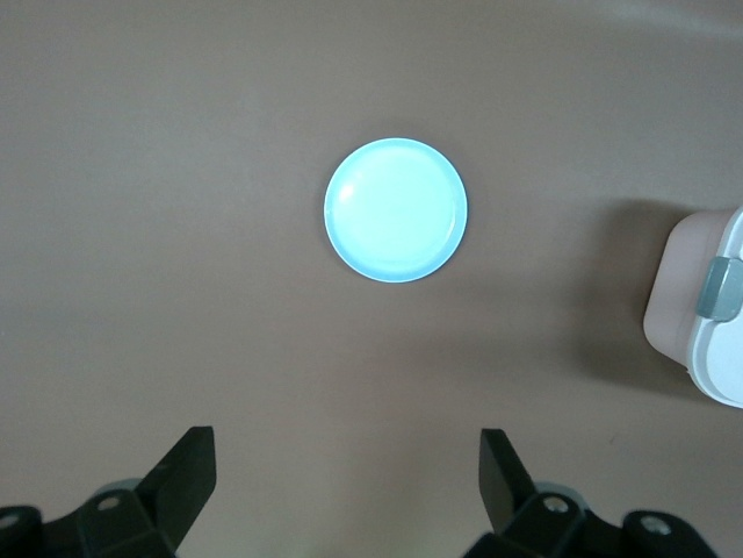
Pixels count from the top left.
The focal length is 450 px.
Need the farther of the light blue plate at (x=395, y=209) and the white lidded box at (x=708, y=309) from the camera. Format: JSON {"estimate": "light blue plate"}
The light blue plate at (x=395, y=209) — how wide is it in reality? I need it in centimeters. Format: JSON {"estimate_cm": 18.6}
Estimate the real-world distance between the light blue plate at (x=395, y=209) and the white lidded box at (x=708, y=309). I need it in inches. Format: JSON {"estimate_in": 14.5}
